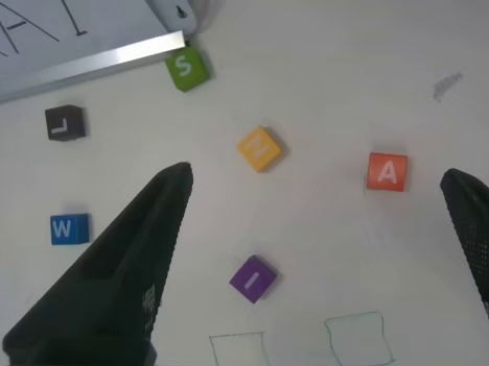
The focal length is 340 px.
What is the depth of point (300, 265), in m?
0.306
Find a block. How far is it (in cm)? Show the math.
Pixel: (387, 173)
Edges: (367, 170), (406, 174)
Span in pixels = √((406 − 367)² + (174 − 170)²) = 39 px
True span ≈ 3.1 cm
Depth = focal length × true span / span in pixels = 340 × 3.1 / 39 = 27.0 cm
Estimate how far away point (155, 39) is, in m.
0.305
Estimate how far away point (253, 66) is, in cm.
31.0
